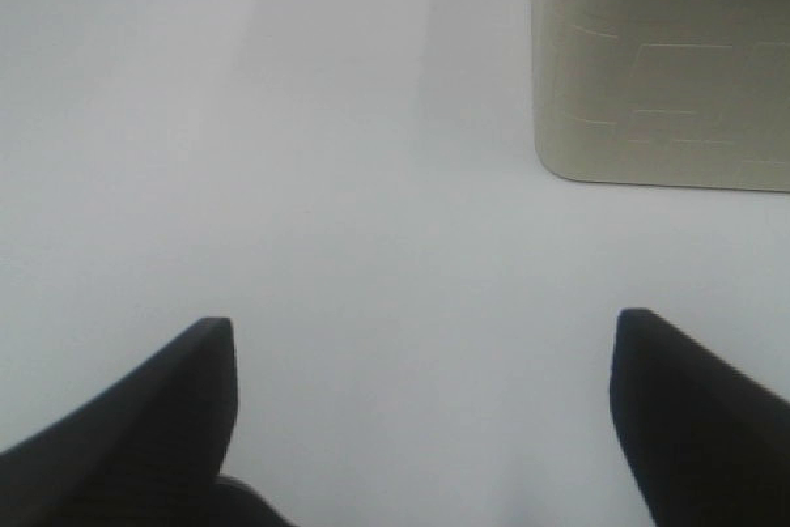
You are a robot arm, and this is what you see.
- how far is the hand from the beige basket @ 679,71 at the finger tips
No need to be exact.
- 12 in in a straight line.
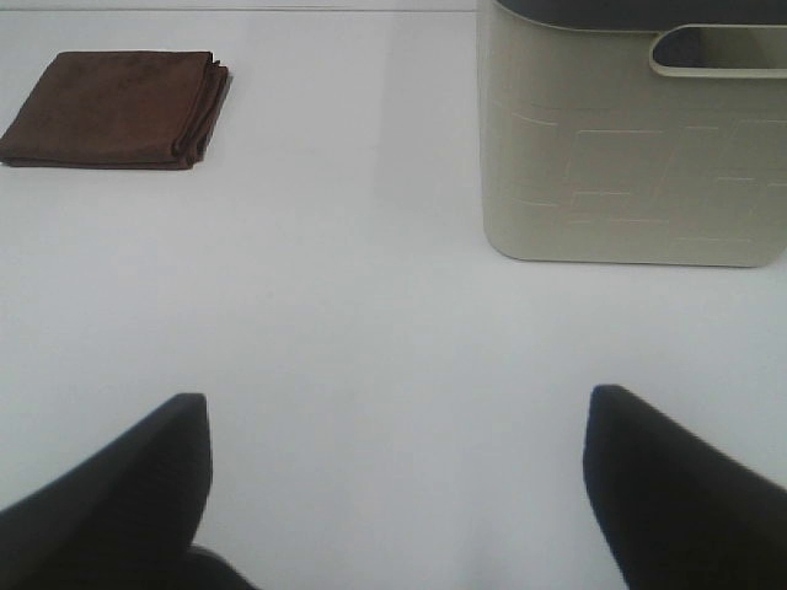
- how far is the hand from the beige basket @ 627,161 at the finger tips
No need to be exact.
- 12 in in a straight line.
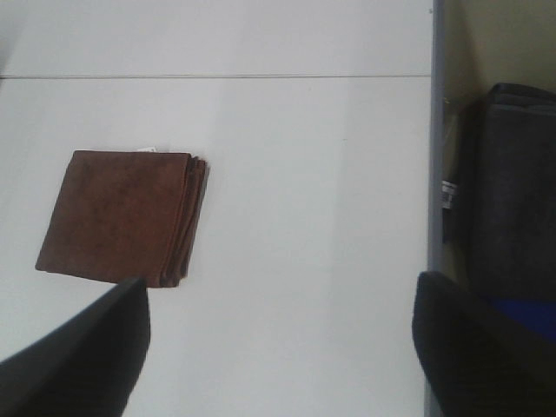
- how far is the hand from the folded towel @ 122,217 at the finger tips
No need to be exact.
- 16 in in a straight line.
